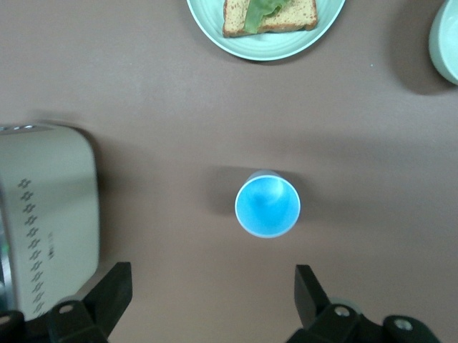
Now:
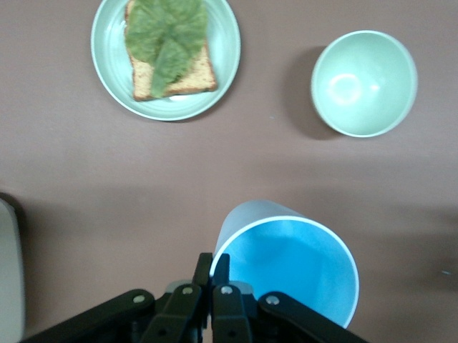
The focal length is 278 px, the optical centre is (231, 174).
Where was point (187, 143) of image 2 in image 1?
[273, 88]
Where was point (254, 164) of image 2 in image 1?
[343, 118]
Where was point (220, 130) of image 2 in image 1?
[311, 76]
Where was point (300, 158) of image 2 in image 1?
[396, 115]
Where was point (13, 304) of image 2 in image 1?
[91, 237]
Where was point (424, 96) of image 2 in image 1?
out of view
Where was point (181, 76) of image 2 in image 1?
[280, 8]
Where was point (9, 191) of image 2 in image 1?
[87, 127]
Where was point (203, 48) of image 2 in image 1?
out of view
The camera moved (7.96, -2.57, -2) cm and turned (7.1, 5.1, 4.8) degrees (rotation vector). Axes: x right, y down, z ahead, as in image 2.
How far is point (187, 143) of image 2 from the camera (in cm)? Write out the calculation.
Same point in image 1: (273, 88)
Lens distortion: small
Without the rotation = (273, 88) rotated by (-7.1, -5.1, -4.8) degrees = (241, 123)
Shift in x = 241 − 187 = 54 px
Pixels from centre = 241 − 231 = 10 px
Depth = (focal length × move right − pixels from centre × move ahead) / shift = (278 × 7.96 − 10 × (-2)) / 54 = (2212.88 − (-20)) / 54 = 2232.88 / 54 = 41.3 cm
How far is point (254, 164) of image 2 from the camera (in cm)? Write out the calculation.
Same point in image 1: (343, 118)
Lens distortion: small
Without the rotation = (343, 118) rotated by (-7.1, -5.1, -4.8) degrees = (310, 147)
Shift in x = 310 − 254 = 56 px
Pixels from centre = 310 − 231 = 79 px
Depth = (focal length × move right − pixels from centre × move ahead) / shift = (278 × 7.96 − 79 × (-2)) / 56 = (2212.88 − (-158)) / 56 = 2370.88 / 56 = 42.3 cm
